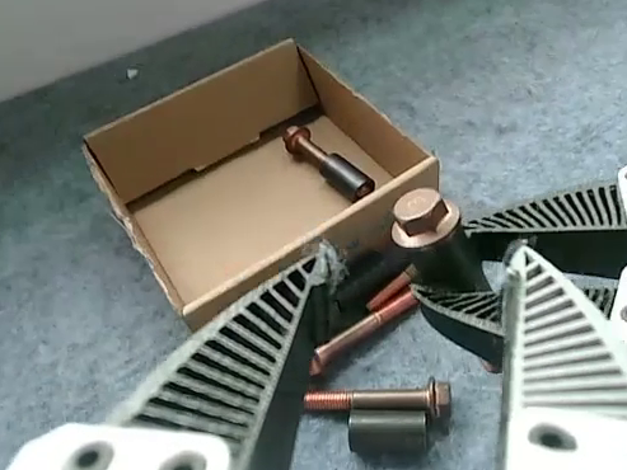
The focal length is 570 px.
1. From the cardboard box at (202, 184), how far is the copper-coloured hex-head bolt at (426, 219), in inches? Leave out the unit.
10
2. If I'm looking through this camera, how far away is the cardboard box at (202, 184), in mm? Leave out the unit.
379
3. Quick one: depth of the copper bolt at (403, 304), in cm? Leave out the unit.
30
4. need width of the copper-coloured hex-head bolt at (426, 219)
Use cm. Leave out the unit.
2
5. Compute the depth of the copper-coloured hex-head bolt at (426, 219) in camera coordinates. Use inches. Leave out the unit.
6
